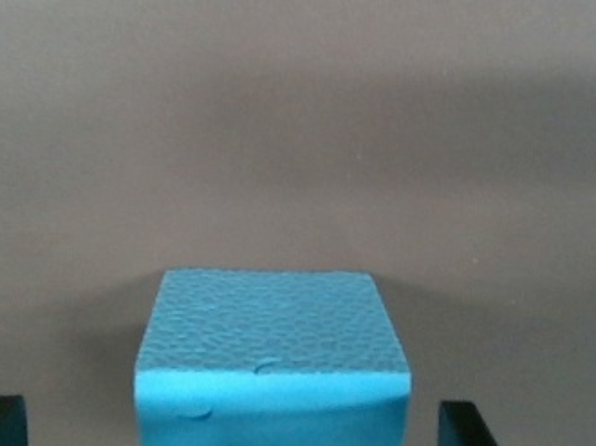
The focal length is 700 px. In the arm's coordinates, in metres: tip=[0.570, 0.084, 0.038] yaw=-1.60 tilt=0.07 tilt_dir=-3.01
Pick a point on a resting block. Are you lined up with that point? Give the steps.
Resting block: at (270, 374)
Spot straight below the gripper: (238, 416)
Offset right in the image ≈ 0.008 m
Offset up in the image ≈ 0.016 m
Image right, in the arm's axes = (cos(yaw), sin(yaw)) = (cos(-1.60), sin(-1.60)) = (-0.029, -1.000)
Image up, in the arm's axes = (-sin(yaw), cos(yaw)) = (1.000, -0.029)
Move = offset right · image right + offset up · image up = 0.008 · (-0.029, -1.000) + 0.016 · (1.000, -0.029) = (0.016, -0.008) m
Target = tip + move = (0.570, 0.084) + (0.016, -0.008) = (0.586, 0.076) m
Length of the move = √(0.016² + (-0.008)²) = 0.018 m
Lined up (within 0.02 m)? 0.018 < 0.02, so yes
